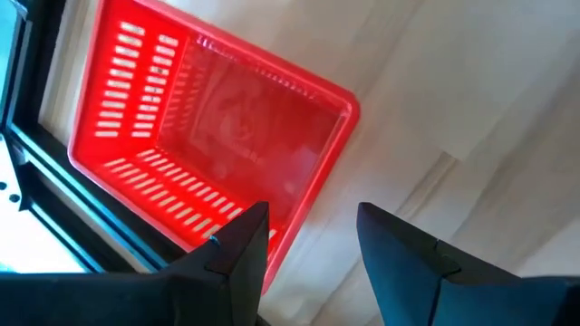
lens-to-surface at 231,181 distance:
21.2 centimeters
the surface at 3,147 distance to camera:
26.8 centimeters
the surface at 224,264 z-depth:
6.1 centimeters
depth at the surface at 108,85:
18.1 centimeters
